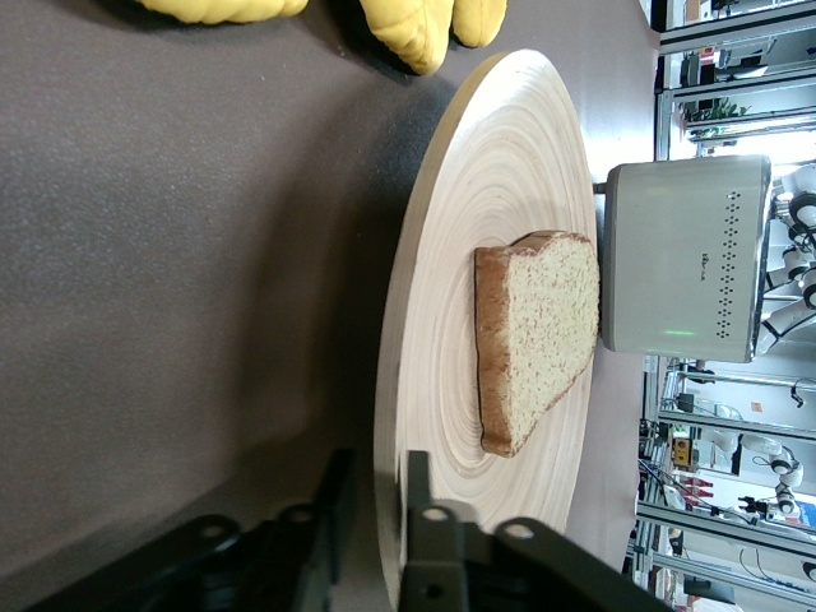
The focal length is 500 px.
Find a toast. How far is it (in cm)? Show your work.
Pixel: (542, 330)
Opposite edges: (536, 232), (536, 425)
Apparent size = 425 − 232 = 193 px
Physical size ≈ 11.6 cm
Distance = focal length × physical size / apparent size = 500 × 11.6 / 193 = 30.1 cm
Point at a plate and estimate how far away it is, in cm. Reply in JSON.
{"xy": [510, 191], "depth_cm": 27.4}
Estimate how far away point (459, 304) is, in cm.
24.1
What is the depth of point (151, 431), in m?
0.12
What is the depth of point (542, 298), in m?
0.29
